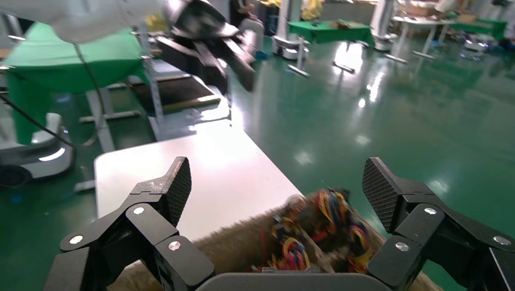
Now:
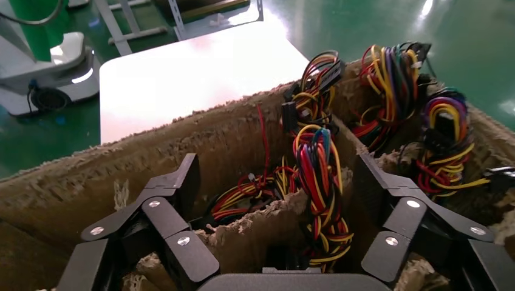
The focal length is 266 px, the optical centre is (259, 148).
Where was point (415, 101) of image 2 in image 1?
[344, 224]
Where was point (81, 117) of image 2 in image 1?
[39, 195]
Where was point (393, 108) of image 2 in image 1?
[333, 225]
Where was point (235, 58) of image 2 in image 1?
[216, 158]
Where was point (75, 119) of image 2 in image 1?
[34, 197]
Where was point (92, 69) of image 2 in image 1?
[63, 149]
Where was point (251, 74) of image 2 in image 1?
[229, 173]
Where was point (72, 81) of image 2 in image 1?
[39, 159]
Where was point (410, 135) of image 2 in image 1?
[345, 240]
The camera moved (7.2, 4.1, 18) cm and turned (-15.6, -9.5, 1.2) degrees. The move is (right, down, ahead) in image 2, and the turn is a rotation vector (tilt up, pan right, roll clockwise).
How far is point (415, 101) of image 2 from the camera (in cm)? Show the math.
Same point in image 1: (344, 224)
Lens distortion: small
With the camera's turn undone = (344, 224) rotated by (15.6, 9.5, -1.2) degrees = (392, 150)
Disparity in y = 150 - 101 = 49 px
Pixels from centre = 150 - 148 = 2 px
Depth = (focal length * move down - pixels from centre * move ahead) / disparity = (266 * 4.1 - 2 * 18) / 49 = (1090.6 - 36) / 49 = 1054.6 / 49 = 21.5 cm
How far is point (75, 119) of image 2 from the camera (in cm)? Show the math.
Same point in image 1: (34, 197)
Lens distortion: small
With the camera's turn undone = (34, 197) rotated by (15.6, 9.5, -1.2) degrees = (103, 126)
Disparity in x = 103 - 75 = 28 px
Pixels from centre = 103 - 259 = -156 px
Depth = (focal length * move right - pixels from centre * move ahead) / disparity = (266 * 7.2 - (-156) * 18) / 28 = (1915.2 - (-2808)) / 28 = 4723.2 / 28 = 168.7 cm
